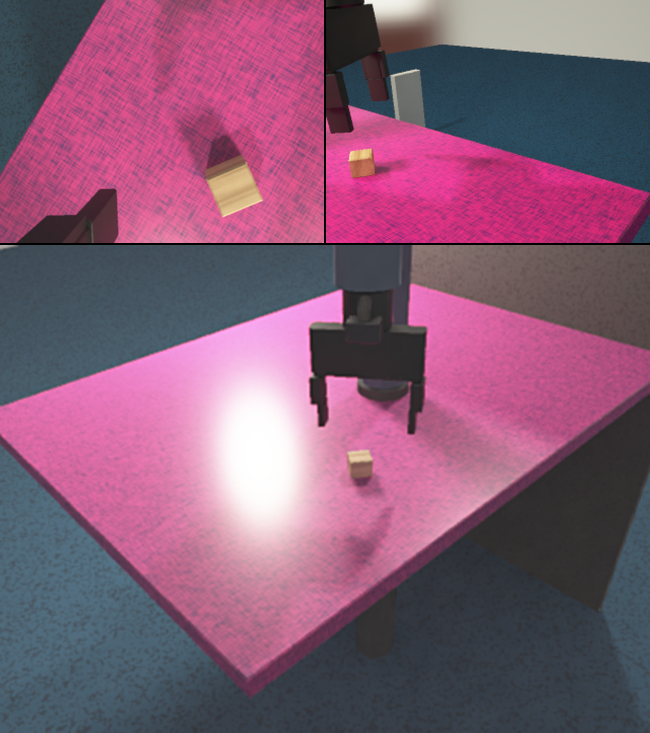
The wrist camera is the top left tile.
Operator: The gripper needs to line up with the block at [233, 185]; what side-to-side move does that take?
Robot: right: 11 mm
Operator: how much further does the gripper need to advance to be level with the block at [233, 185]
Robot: 52 mm
